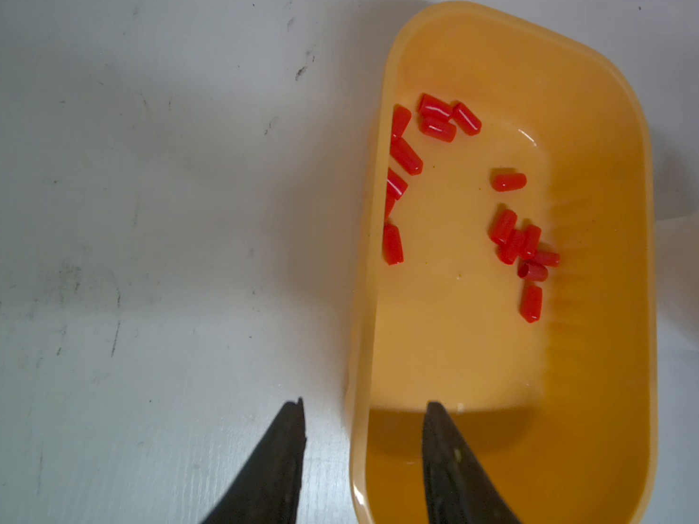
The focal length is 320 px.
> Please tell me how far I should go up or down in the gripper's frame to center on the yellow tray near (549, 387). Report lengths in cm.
It's 8.9 centimetres down in the gripper's frame.
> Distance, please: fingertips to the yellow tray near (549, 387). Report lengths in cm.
Distance is 17.3 centimetres.
